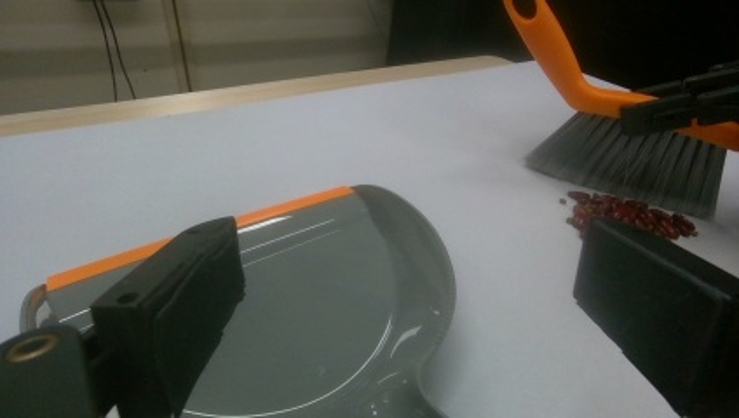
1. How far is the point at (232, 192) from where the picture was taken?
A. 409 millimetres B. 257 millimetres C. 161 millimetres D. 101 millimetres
B
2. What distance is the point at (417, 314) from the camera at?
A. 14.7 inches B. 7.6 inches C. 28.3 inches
B
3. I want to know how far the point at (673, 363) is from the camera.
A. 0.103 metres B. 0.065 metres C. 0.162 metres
B
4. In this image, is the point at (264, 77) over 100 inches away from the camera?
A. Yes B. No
B
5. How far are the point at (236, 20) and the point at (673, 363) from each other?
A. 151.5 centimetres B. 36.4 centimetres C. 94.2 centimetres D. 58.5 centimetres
A
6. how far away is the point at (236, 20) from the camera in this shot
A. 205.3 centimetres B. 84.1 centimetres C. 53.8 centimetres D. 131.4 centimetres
D
